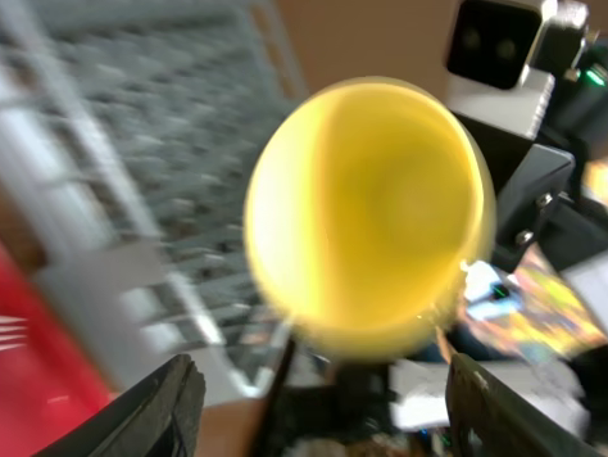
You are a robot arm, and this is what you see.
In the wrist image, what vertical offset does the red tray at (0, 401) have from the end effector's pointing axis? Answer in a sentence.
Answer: Moving 132 mm down aligns it.
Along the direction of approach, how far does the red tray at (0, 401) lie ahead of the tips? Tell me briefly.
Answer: 107 mm in the pointing direction.
